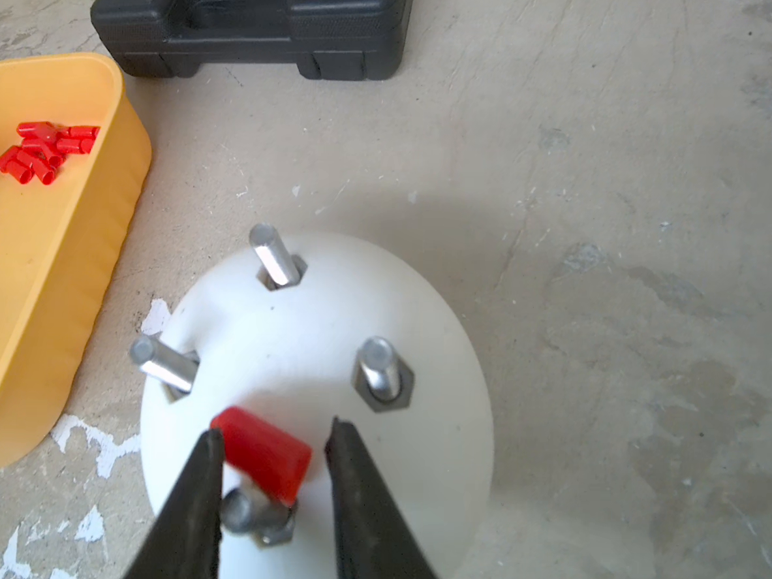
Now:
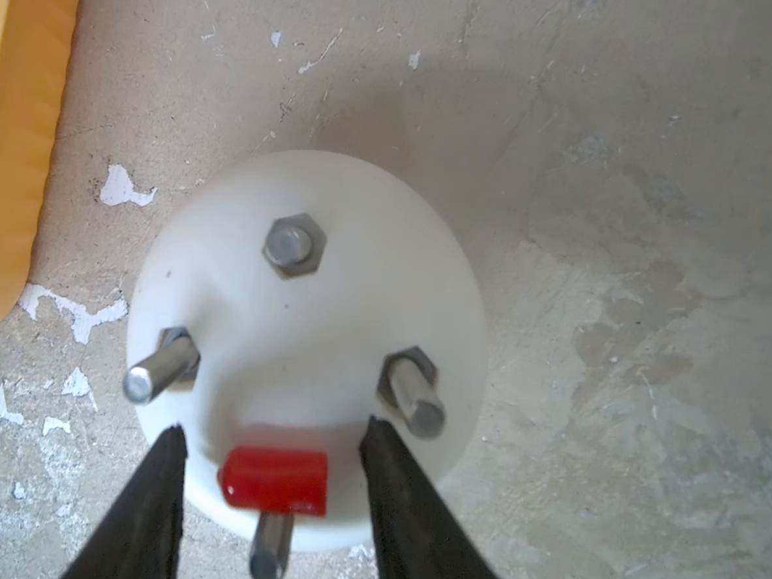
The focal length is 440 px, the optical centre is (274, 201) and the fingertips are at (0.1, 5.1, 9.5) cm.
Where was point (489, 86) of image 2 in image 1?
[482, 211]
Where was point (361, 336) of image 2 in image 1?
[336, 331]
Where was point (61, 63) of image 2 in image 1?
[125, 219]
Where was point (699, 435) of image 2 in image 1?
out of view
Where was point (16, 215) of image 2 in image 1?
[68, 337]
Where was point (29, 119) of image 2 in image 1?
[94, 255]
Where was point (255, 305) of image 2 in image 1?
[246, 311]
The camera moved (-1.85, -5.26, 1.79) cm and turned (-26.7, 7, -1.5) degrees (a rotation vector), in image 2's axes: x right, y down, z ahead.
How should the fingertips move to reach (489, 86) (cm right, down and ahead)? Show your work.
Same point in image 1: (482, 211)
Lens distortion: small, but non-square pixels can throw off triangulation
Estimated depth ≈ 21.5 cm
Right of the camera ≈ 10.5 cm
Down from the camera ≈ -5.2 cm
Offset = (right, down, depth) - fingertips = (10.5, -5.2, 21.5) - (0.1, 5.1, 9.5) = (10.4, -10.3, 12.0) cm
Is that point where the fingertips would close? no
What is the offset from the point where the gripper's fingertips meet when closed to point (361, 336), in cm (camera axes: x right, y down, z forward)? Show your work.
Same point in image 1: (336, 331)
Lens distortion: small
Corrected for the turn = (336, 331) rotated by (26.7, -7, 1.5) degrees = (279, 122)
Disparity in y = 122 - 336 = -214 px
Pixels from centre = 122 - 201 = -79 px
Depth = (focal length · move down - pixels from centre · move ahead) / disparity = (440 · (-5.26) - (-79) · 1.79) / (-214) = (-2314.4 - (-141.41)) / (-214) = -2172.99 / (-214) = 10.2 cm
Right of the camera ≈ 2.0 cm
Down from the camera ≈ 2.9 cm
Offset = (right, down, depth) - fingertips = (2.0, 2.9, 10.2) - (0.1, 5.1, 9.5) = (1.9, -2.2, 0.7) cm
Is that point where the fingertips would close? no
